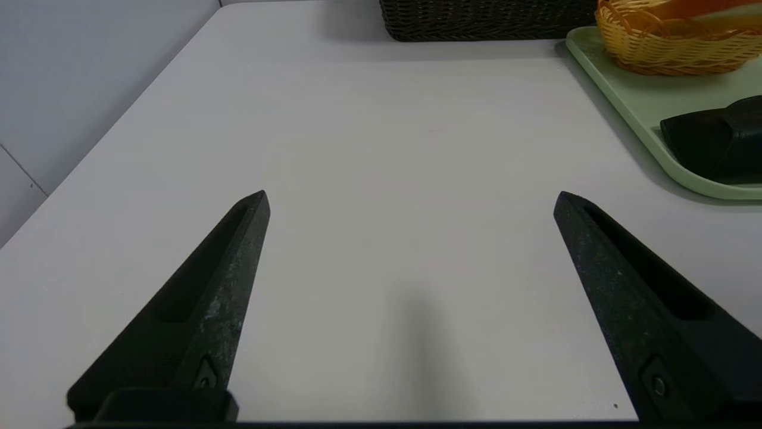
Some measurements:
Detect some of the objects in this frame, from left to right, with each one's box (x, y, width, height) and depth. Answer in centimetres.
- black plastic object: [67, 191, 203, 231], 6.9 cm
- black plastic object: [554, 192, 208, 230], 7.0 cm
- green tray: [566, 27, 196, 173], 31.9 cm
- yellow wicker basket: [596, 0, 166, 76], 33.3 cm
- black plastic object: [661, 95, 101, 89], 23.5 cm

